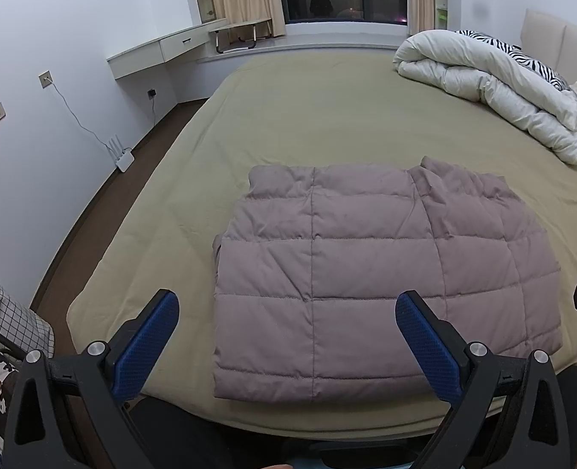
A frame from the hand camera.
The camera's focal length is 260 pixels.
(1) Could you estimate how far pixel (362, 258) is from the camera? Use inches.
Solution: About 8.6 inches.
(2) How far is it from pixel (362, 258) over to pixel (70, 249)? Use inches.
Solution: About 60.2 inches.
(3) Which of pixel (408, 28) and pixel (511, 227) is at the front, depth-wise?
Solution: Pixel (511, 227).
(4) How far away from the viewer does pixel (81, 155) sit? Use inches.
Solution: About 45.0 inches.
